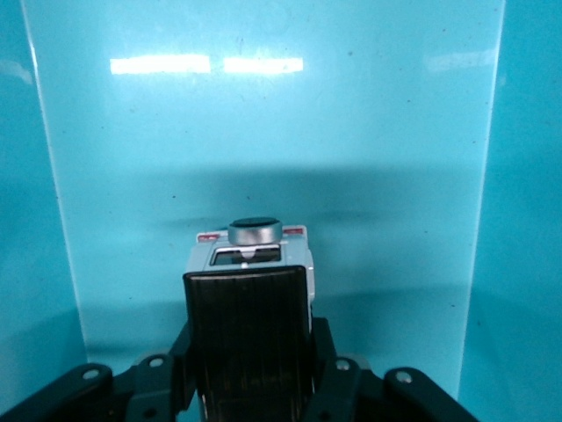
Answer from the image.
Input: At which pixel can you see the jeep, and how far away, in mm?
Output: column 250, row 255, 136 mm
